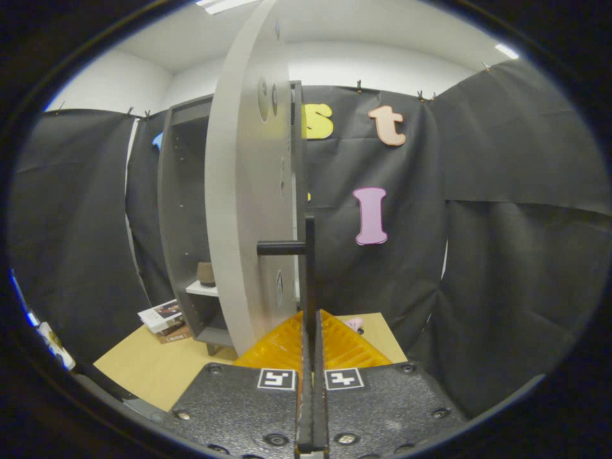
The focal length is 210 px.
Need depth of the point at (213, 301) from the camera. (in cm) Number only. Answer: 66.9
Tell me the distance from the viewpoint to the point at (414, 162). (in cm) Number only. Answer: 88.1
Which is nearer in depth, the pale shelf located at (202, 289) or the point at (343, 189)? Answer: pale shelf located at (202, 289)
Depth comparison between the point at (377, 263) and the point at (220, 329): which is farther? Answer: point at (377, 263)
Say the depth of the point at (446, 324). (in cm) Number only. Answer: 80.7
